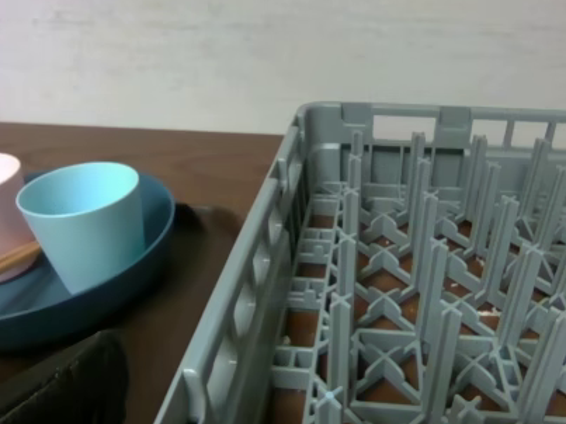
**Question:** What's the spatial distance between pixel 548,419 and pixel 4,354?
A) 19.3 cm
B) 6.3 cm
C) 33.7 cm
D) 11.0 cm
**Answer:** C

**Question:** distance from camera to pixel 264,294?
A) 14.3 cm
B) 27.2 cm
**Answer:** B

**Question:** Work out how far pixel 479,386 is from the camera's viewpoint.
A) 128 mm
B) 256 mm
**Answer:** B

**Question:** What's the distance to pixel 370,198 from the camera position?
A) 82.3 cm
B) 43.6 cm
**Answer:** B

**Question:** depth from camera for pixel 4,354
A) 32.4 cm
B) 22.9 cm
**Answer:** A

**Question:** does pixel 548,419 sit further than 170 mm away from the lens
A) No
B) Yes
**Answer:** B

